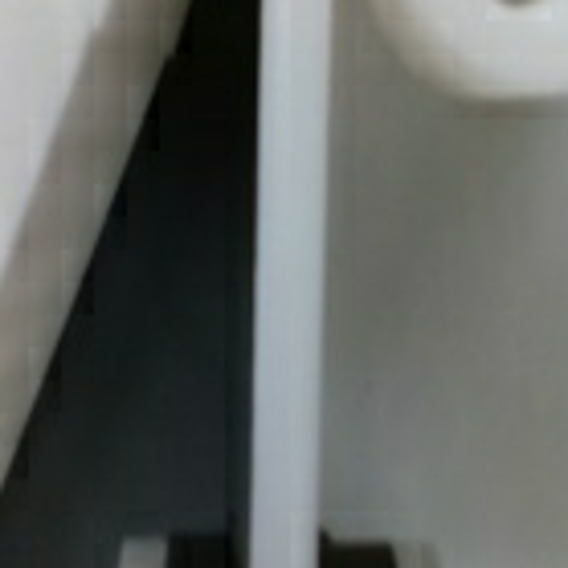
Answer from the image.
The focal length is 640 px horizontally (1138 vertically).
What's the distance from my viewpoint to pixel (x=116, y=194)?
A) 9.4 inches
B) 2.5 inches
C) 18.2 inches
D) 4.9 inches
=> D
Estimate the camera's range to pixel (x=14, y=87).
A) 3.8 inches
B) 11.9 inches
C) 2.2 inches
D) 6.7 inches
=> A
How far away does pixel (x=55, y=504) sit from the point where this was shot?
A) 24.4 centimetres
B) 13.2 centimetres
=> B
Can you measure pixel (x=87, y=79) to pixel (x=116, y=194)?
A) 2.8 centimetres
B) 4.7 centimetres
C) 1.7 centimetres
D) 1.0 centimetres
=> A
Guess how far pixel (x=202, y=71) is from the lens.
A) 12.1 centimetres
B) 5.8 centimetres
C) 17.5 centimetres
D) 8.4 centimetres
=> A
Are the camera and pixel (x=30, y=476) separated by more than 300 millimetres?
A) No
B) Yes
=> A
